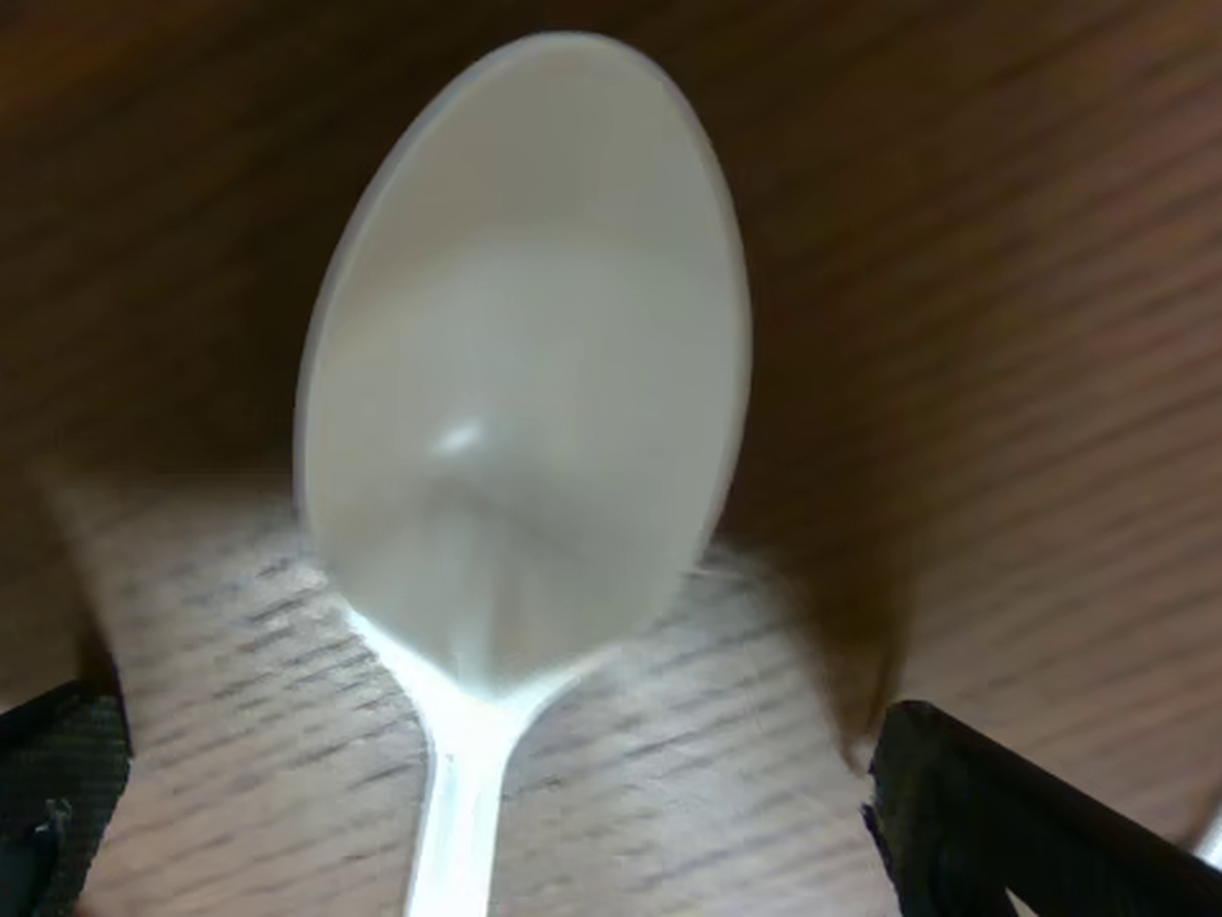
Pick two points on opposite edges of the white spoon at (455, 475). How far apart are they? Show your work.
Physical size ≈ 4.4 cm
Opposite edges: (301, 475), (729, 475)
Size in pixels = 729 − 301 = 428 px
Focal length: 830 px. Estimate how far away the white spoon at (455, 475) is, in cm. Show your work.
Depth = focal length × physical size ÷ size in pixels = 830 × 4.4 ÷ 428 = 8.5 cm
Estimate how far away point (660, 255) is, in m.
0.08
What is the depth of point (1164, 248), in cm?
7.8
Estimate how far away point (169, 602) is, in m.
0.09
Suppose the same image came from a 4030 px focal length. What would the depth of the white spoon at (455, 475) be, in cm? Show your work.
Depth = focal length × physical size ÷ size in pixels = 4030 × 4.4 ÷ 428 = 41.4 cm
